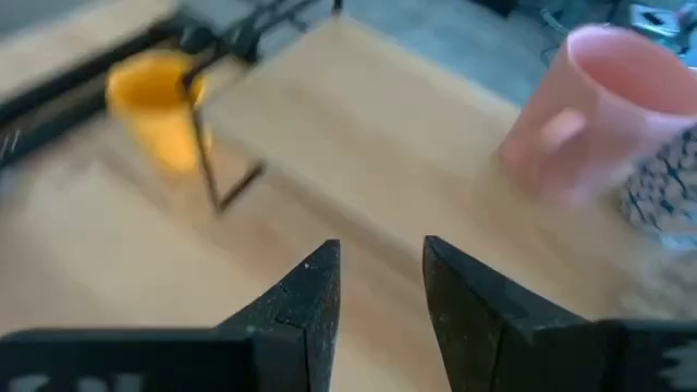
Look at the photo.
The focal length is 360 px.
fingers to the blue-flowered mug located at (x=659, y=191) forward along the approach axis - 14 centimetres
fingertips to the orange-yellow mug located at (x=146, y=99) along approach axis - 28 centimetres
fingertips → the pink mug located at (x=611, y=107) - 18 centimetres
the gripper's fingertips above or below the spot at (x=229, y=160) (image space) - below
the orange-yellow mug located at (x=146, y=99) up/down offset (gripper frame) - 2 centimetres up
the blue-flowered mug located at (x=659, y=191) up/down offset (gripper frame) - 3 centimetres down
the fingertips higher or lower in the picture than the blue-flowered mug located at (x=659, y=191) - lower
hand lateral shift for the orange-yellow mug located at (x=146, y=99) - 22 centimetres left
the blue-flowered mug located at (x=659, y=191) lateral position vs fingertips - 21 centimetres right
